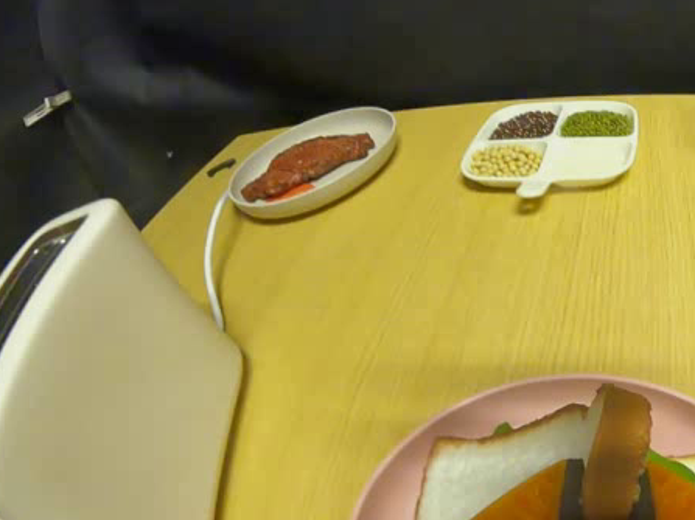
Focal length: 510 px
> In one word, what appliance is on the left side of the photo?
Toaster
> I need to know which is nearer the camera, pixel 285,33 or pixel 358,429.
Pixel 358,429
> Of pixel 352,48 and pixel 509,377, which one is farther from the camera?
Pixel 352,48
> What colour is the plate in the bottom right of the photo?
The plate is pink.
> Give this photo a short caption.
Food and a toaster on a wooden table
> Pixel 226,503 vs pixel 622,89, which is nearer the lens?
Pixel 226,503
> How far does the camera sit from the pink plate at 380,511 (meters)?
0.209 metres
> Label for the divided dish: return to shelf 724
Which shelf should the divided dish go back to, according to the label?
Shelf 724
